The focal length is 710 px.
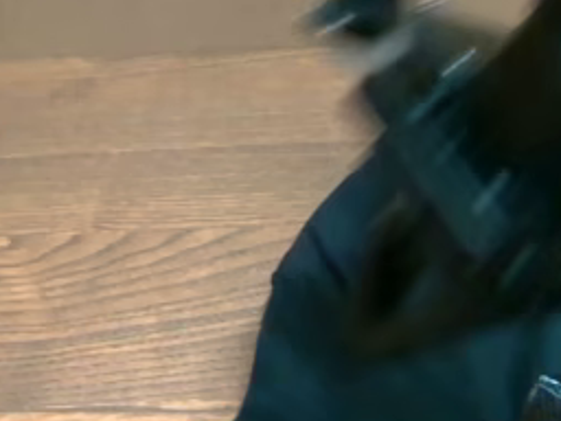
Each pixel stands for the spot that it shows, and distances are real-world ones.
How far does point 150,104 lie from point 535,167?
38.0 centimetres

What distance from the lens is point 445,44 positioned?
0.236 metres

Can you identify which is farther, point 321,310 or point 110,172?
point 110,172

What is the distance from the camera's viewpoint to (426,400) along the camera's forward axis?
0.309 metres

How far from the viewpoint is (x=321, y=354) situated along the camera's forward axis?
325 mm

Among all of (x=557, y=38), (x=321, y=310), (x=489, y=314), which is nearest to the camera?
(x=557, y=38)

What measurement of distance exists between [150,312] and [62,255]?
0.067 metres

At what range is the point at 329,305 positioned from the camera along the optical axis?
0.346 metres

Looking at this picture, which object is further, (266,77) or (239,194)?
(266,77)

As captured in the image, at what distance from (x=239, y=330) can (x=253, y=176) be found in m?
0.133

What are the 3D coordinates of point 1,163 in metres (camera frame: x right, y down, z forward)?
(-0.184, -0.031, 0.450)

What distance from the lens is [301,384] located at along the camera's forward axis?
31.1 cm

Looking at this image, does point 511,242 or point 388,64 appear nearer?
point 511,242

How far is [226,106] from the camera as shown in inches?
20.76

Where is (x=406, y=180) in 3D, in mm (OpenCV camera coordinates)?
(34, -9, 203)

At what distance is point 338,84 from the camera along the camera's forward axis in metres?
0.560

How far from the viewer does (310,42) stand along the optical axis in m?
0.614

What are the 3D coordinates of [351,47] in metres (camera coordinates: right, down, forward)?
(0.024, -0.056, 0.244)

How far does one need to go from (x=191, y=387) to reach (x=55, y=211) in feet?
0.508

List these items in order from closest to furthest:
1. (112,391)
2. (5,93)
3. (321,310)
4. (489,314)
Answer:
(489,314) → (112,391) → (321,310) → (5,93)

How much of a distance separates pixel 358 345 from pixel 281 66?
36.4 centimetres

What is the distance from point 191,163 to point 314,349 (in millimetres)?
176

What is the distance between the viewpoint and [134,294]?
0.355 meters
